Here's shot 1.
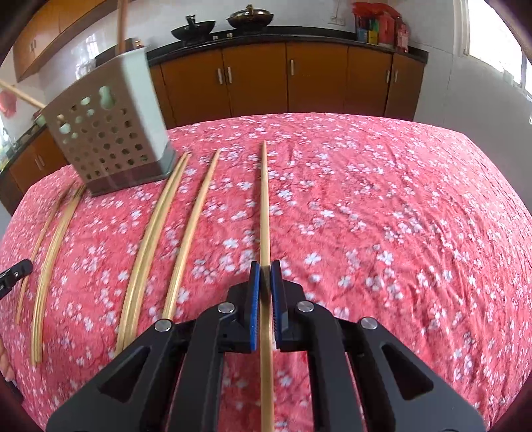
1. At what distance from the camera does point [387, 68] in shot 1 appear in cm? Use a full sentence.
The photo places point [387, 68] in shot 1 at a depth of 99.1 centimeters.
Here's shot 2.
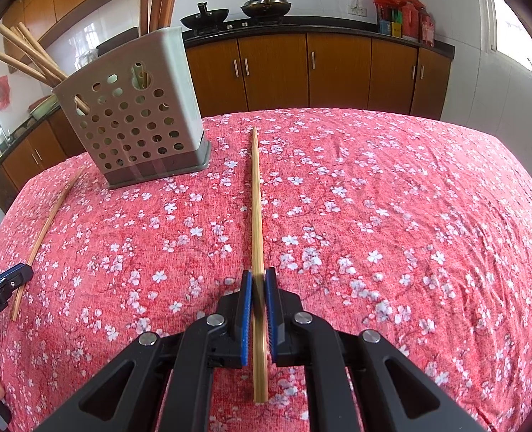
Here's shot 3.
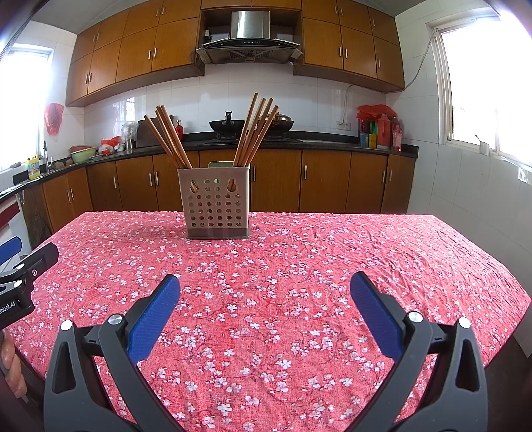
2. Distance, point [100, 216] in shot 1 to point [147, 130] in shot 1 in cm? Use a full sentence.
The actual distance between point [100, 216] in shot 1 and point [147, 130] in shot 1 is close to 11.1 centimeters.
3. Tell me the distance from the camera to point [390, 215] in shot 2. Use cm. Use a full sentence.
The distance from the camera to point [390, 215] in shot 2 is 15.5 centimeters.
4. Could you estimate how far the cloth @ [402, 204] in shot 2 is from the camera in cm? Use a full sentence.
The camera sees the cloth @ [402, 204] in shot 2 at a depth of 16.3 centimeters.
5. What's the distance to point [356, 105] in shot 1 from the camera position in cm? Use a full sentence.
The photo places point [356, 105] in shot 1 at a depth of 124.3 centimeters.
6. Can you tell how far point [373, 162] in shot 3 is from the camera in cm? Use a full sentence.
Point [373, 162] in shot 3 lies at roughly 152.2 centimeters from the camera.
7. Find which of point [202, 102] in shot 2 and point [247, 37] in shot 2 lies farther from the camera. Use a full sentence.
Ranking point [202, 102] in shot 2 and point [247, 37] in shot 2 by depth, the farther comes out as point [202, 102] in shot 2.
